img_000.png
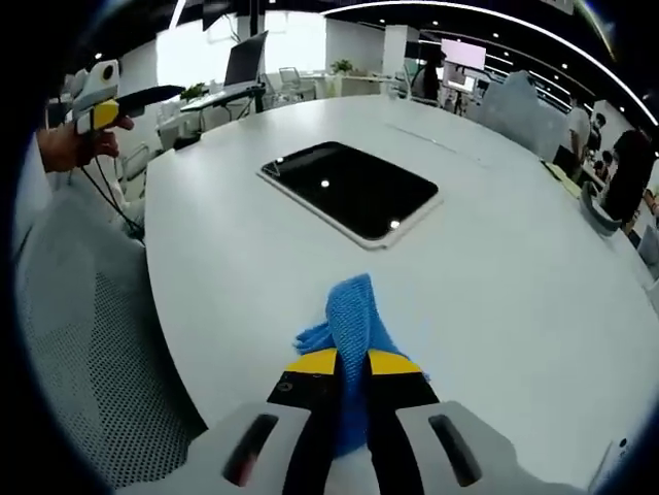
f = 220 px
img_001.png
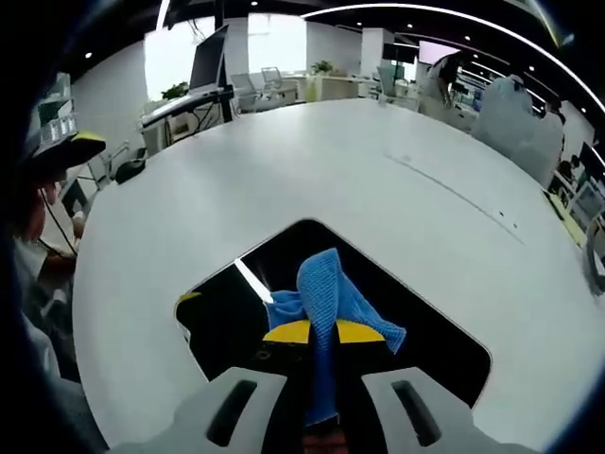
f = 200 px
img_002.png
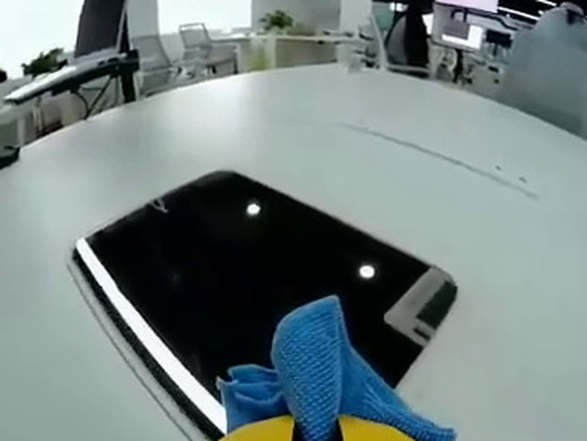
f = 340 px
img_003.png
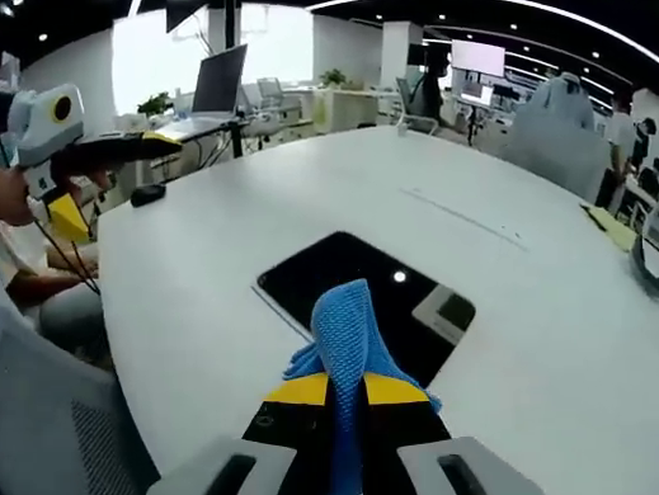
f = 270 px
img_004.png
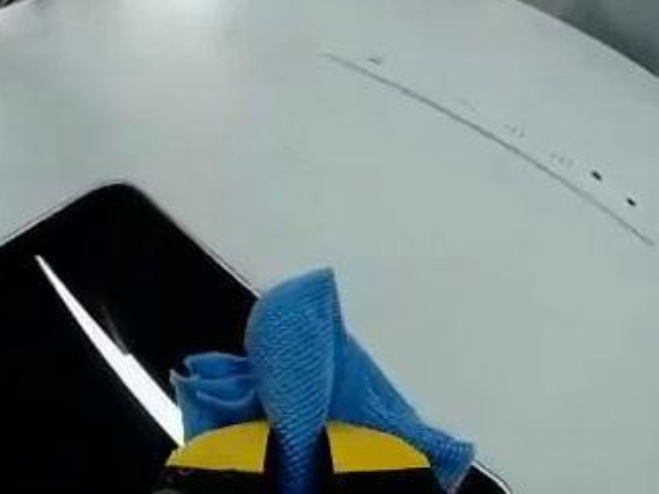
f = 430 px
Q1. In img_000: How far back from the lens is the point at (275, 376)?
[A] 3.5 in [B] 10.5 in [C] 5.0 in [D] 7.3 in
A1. C

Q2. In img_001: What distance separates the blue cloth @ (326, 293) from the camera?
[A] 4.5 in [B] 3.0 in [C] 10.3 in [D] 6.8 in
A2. A

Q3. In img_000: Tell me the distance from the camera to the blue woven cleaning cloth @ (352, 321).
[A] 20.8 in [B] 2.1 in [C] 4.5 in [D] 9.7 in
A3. C

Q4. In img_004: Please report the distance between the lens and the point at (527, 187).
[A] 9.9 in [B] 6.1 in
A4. A

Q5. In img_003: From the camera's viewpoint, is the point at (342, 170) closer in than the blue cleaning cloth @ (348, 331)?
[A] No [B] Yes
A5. A

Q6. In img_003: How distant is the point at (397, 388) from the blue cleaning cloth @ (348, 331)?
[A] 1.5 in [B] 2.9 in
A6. A

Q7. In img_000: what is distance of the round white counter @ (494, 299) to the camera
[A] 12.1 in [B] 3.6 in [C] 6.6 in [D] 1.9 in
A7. C

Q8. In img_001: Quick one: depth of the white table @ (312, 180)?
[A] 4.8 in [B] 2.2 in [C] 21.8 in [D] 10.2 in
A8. D

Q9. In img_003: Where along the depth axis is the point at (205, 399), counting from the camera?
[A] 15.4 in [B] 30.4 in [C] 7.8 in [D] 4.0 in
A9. C

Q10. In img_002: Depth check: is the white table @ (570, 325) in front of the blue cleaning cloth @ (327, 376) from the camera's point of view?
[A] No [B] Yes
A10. A

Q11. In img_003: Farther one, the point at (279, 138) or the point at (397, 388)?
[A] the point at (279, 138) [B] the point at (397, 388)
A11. A

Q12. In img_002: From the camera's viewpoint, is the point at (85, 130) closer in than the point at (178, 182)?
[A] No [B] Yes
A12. A

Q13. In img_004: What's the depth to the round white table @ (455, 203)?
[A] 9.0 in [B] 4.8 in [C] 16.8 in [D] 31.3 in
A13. A

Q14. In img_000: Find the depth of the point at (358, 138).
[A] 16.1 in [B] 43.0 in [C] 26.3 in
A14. A

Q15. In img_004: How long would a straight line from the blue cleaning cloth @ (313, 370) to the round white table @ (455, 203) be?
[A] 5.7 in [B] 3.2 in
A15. A

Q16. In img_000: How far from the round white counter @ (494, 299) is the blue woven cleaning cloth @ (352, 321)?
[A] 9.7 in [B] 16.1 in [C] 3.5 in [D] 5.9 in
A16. D

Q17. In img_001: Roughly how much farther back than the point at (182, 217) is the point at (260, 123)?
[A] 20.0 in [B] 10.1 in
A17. B

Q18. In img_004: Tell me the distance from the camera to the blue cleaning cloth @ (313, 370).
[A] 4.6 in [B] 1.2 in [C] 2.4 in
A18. A

